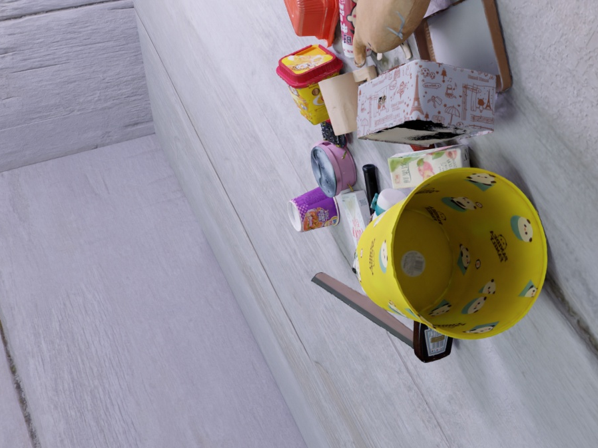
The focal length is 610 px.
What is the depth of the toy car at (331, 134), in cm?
130.6
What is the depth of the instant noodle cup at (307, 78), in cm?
123.6
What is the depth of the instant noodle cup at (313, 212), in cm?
150.0
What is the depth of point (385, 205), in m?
1.139
